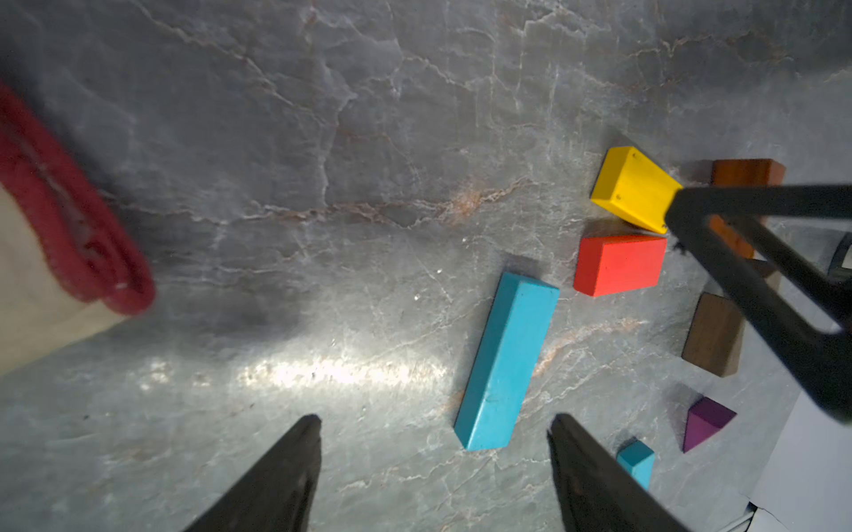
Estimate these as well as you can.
- How far does the hand need to go straight ahead to be even with the yellow block at pixel 634,189 (inches)? No need to be exact. Say it as you would aloud.
- four inches
- Report the yellow block at pixel 634,189's offset above or below the gripper's aim line in the tool frame. Measure in inches. No need to be exact. Say it as you would aloud.
- two inches up
- To get my fingers lined up with the red block at pixel 619,263, which way and how far do I move sideways (inches)? No need to be exact. Say it as you would aloud.
- four inches right
